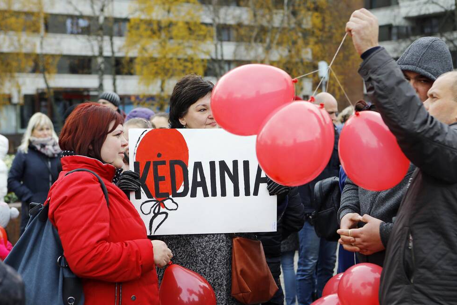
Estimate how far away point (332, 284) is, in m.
3.342
